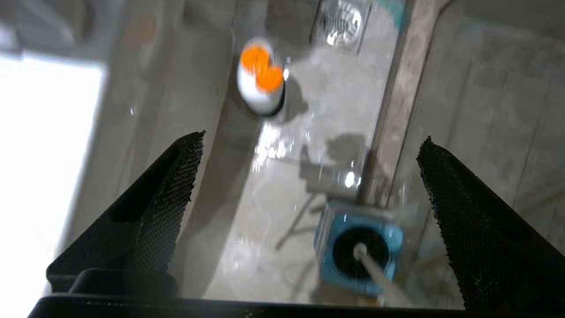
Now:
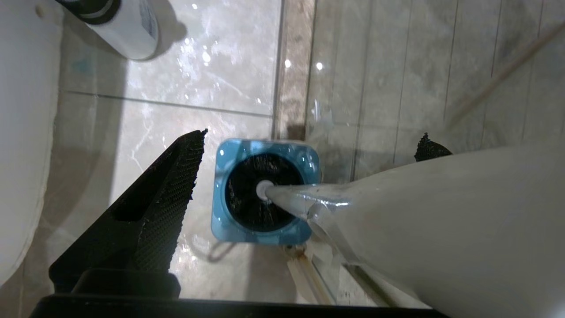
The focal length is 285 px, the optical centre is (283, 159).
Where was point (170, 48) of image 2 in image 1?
[293, 118]
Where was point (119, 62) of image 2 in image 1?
[257, 124]
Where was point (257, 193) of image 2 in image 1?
[353, 252]
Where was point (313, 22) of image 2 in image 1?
[408, 116]
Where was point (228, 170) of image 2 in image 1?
[337, 232]
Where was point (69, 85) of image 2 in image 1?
[221, 136]
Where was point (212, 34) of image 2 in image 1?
[326, 111]
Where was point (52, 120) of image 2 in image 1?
[206, 159]
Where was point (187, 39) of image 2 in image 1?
[307, 113]
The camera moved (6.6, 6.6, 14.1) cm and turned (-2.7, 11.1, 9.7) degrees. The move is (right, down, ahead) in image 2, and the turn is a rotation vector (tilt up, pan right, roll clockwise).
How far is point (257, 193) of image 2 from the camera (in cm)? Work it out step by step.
Match in image 1: (353, 252)
Lens distortion: small
With the camera's turn undone = (353, 252) rotated by (2.7, -11.1, -9.7) degrees = (309, 227)
Parallax in x = 309 - 257 = 52 px
Pixels from centre = 309 - 283 = 26 px
Depth = (focal length · move right - pixels from centre · move ahead) / parallax = (285 · 6.6 - 26 · 14.1) / 52 = (1881 - 366.6) / 52 = 1514.4 / 52 = 29.1 cm
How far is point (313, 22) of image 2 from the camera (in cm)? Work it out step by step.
Match in image 1: (408, 116)
Lens distortion: small
With the camera's turn undone = (408, 116) rotated by (2.7, -11.1, -9.7) degrees = (338, 90)
Parallax in y = 90 - 22 = 68 px
Pixels from centre = 90 - 159 = -69 px
Depth = (focal length · move down - pixels from centre · move ahead) / parallax = (285 · 6.6 - (-69) · 14.1) / 68 = (1881 - (-972.9)) / 68 = 2853.9 / 68 = 42.0 cm
